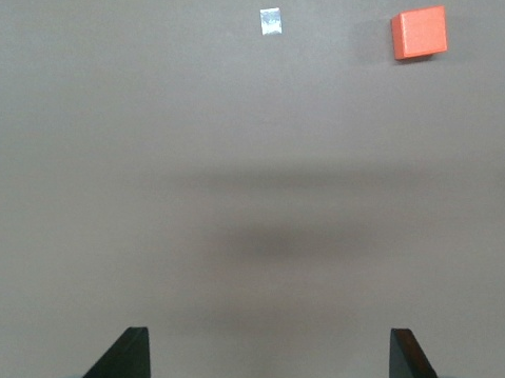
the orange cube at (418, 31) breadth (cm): 6
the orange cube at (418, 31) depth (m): 0.46
